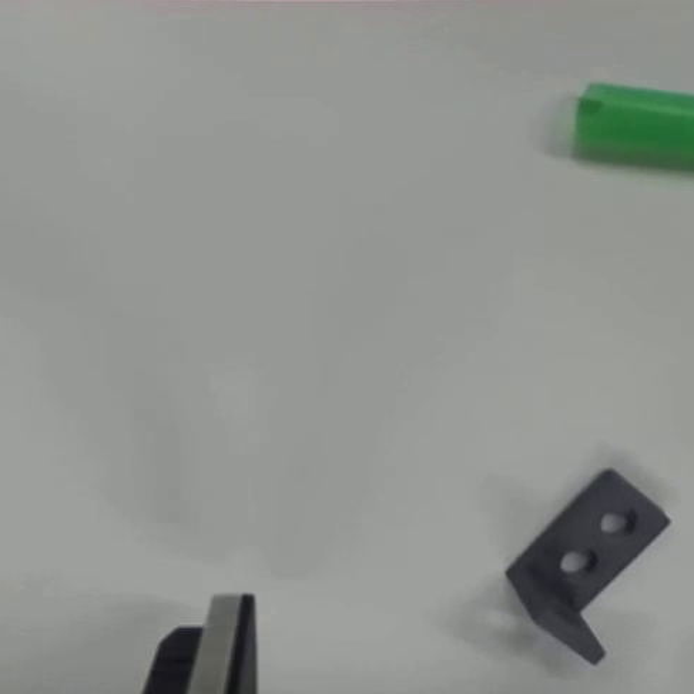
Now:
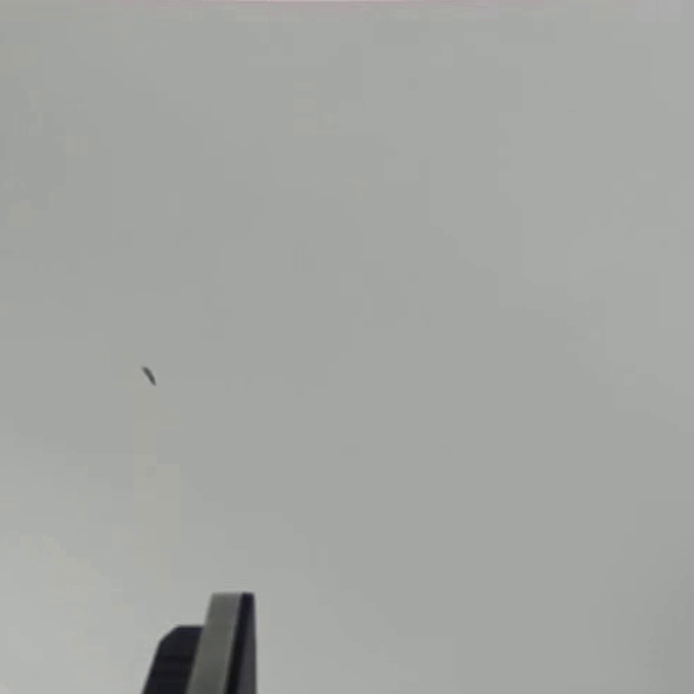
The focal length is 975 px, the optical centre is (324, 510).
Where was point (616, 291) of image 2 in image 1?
out of view
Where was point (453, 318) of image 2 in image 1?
out of view
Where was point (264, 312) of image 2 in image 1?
out of view
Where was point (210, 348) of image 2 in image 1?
out of view
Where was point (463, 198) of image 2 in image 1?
out of view
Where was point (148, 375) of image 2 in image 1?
out of view
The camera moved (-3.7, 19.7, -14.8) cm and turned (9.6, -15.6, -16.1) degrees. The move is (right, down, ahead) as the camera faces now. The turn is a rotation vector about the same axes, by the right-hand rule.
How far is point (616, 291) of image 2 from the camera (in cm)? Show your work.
In image 1: out of view, so can't triangulate
Depth by eye ≈ 32.3 cm
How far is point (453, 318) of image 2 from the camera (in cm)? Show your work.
In image 1: out of view, so can't triangulate
Depth by eye ≈ 33.5 cm
